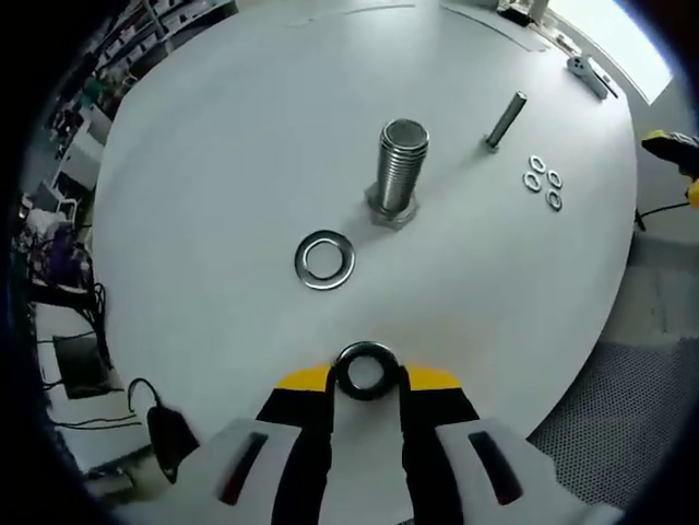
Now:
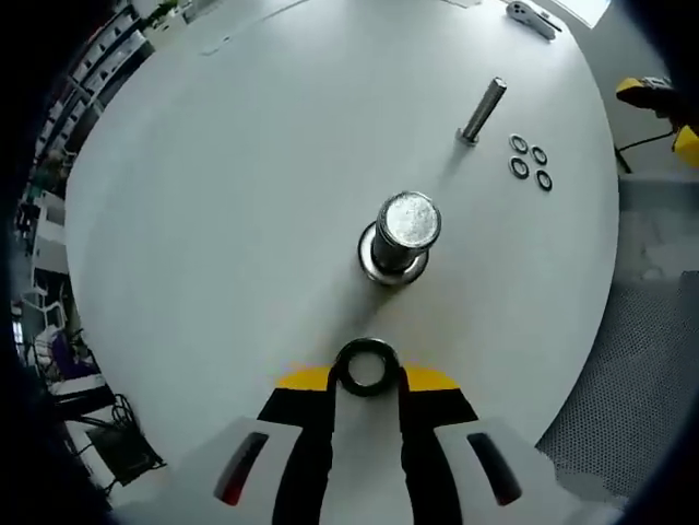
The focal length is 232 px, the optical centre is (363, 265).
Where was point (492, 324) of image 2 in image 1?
[473, 310]
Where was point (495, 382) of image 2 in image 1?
[463, 375]
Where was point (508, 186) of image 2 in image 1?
[518, 196]
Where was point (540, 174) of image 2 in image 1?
[551, 195]
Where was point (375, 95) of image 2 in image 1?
[419, 94]
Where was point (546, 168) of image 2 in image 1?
[559, 192]
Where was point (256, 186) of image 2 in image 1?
[297, 134]
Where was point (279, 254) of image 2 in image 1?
[297, 188]
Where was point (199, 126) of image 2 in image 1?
[264, 80]
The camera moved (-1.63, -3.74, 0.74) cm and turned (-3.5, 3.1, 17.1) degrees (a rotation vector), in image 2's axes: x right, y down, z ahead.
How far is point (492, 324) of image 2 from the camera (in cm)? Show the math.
Same point in image 1: (473, 310)
Lens distortion: too large to triangulate
Depth by eye ≈ 12.7 cm
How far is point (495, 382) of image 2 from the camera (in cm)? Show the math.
Same point in image 1: (463, 375)
Lens distortion: too large to triangulate
Depth by eye ≈ 12.2 cm
